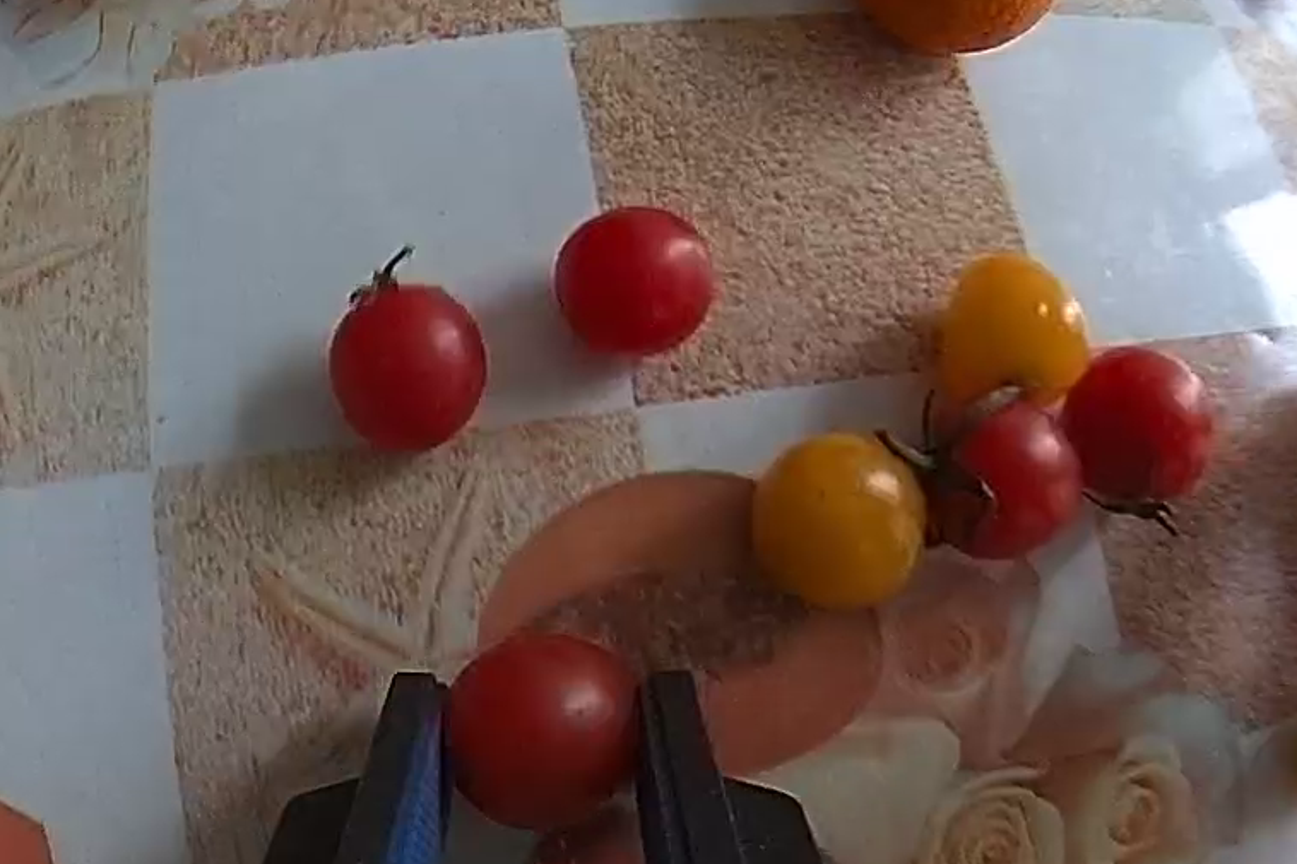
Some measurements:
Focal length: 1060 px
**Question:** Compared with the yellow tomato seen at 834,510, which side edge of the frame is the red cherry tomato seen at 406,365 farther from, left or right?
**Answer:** Right

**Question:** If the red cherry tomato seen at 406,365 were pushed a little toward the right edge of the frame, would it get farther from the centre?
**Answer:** No

